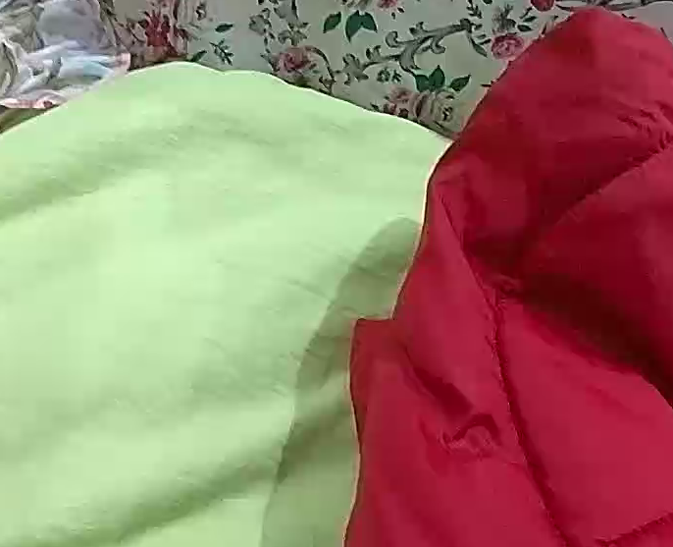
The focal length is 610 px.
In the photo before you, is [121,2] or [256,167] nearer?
[256,167]

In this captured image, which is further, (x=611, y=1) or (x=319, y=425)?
(x=611, y=1)

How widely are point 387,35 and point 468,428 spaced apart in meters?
0.228

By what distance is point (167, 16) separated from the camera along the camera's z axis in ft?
1.015

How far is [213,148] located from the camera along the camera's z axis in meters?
0.273

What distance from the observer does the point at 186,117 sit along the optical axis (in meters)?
0.277

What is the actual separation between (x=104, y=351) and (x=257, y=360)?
0.185ft

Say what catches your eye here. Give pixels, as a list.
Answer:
- red quilted jacket (640, 458)

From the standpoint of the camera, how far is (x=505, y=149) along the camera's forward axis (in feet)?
0.562

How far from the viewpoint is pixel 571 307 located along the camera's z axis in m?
0.155

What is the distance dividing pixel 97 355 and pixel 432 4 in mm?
221

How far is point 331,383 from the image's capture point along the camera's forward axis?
216mm

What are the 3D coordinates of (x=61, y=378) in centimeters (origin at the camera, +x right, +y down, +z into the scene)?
(-9.8, 3.2, 19.7)

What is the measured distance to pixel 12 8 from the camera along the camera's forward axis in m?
0.300

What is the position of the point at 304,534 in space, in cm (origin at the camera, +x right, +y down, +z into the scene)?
(-1.2, 8.4, 18.5)

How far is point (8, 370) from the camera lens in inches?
7.70

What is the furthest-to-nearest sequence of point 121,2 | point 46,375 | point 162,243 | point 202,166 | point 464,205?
point 121,2, point 202,166, point 162,243, point 46,375, point 464,205

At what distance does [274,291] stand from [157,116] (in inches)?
4.37
